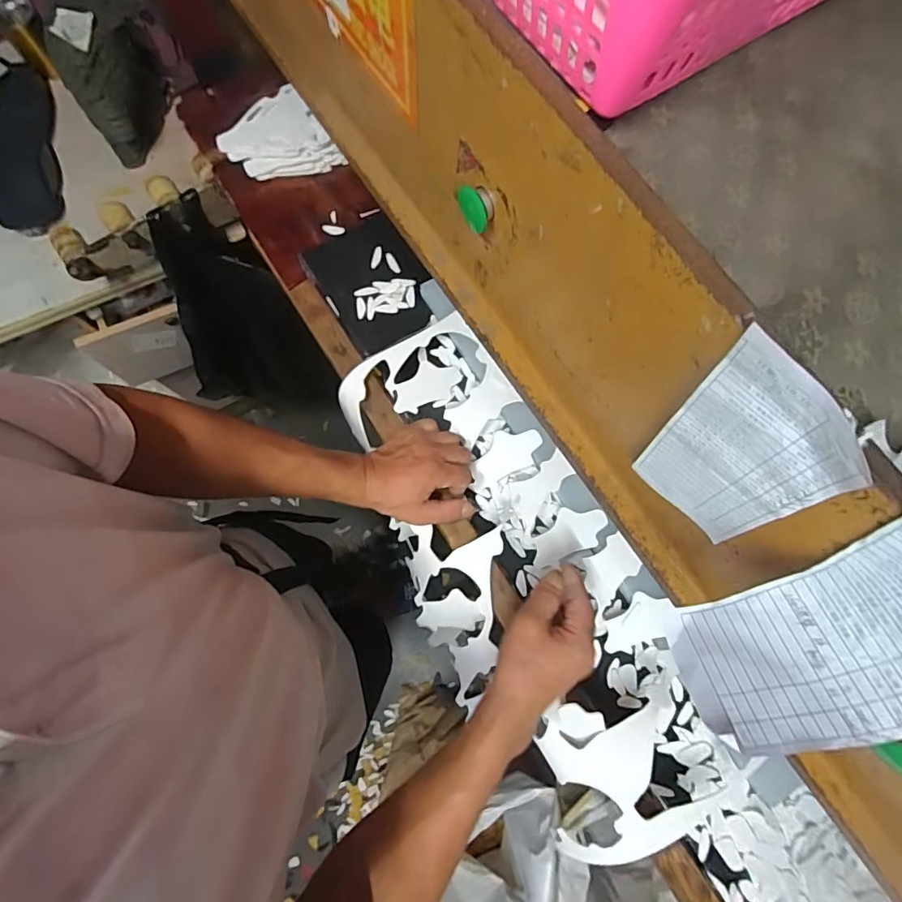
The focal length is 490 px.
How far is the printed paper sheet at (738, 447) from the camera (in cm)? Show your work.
Edges: (725, 356), (872, 486)
True size ≈ 13.1 cm
Size in the image = sqrt((872 - 725)^2 + (486 - 356)^2) = 196 px
Distance = focal length * true size / size in the image = 490 * 13.1 / 196 = 32.8 cm
